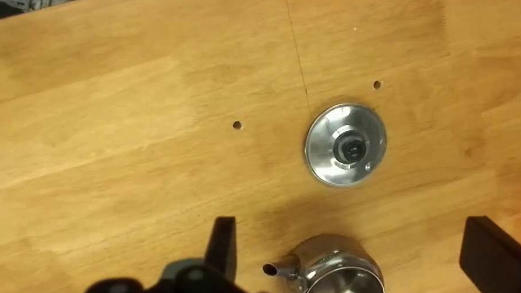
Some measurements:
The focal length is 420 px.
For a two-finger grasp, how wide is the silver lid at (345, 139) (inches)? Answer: 3.8 inches
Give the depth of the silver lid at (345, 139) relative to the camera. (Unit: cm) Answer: Around 46.3 centimetres.
